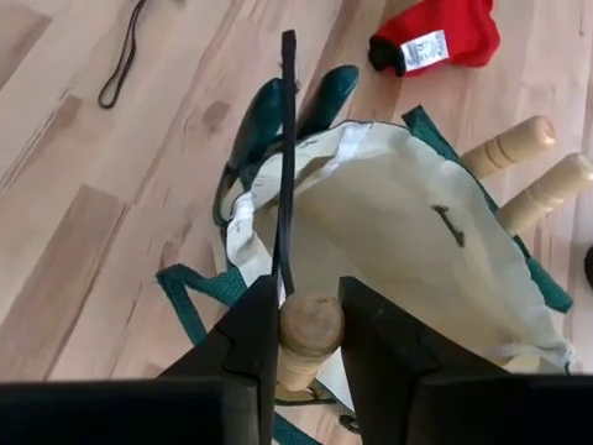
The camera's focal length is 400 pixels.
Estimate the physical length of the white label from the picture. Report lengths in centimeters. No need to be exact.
~4 cm
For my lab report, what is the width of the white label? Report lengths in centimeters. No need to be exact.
~3 cm
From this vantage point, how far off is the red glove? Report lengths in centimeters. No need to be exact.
~36 cm
